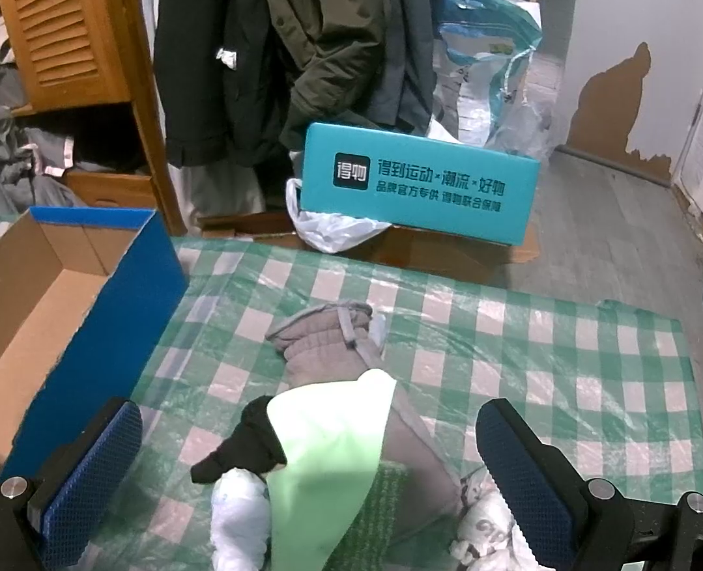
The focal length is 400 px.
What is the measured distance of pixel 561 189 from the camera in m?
1.297

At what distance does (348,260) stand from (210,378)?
0.199 meters

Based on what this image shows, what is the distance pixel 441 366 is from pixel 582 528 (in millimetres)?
336

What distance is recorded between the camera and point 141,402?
33.0 cm

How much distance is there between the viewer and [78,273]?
1.494ft

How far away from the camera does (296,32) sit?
1.850 feet

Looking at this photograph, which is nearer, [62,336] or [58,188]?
[62,336]

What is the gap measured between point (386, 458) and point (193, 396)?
181 mm

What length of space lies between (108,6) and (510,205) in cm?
82.2

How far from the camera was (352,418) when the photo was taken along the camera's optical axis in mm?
292

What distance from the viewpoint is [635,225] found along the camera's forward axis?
3.880 feet

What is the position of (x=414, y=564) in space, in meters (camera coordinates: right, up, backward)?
(0.055, -0.219, -0.260)

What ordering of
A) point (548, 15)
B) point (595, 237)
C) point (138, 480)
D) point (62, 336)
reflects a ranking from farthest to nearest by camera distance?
point (595, 237), point (548, 15), point (62, 336), point (138, 480)

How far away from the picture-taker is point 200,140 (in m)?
0.631

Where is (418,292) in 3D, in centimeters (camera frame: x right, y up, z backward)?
(7.3, -0.7, -43.2)

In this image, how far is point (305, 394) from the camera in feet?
0.991

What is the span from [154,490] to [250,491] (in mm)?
93

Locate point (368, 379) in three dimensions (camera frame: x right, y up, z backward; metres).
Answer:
(0.014, -0.074, -0.313)

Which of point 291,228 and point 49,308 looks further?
point 291,228

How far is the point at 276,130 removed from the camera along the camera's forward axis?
2.120 feet

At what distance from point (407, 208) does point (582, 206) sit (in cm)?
99.5

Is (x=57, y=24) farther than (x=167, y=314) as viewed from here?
Yes

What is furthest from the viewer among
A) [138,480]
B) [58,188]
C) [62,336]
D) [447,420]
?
[58,188]
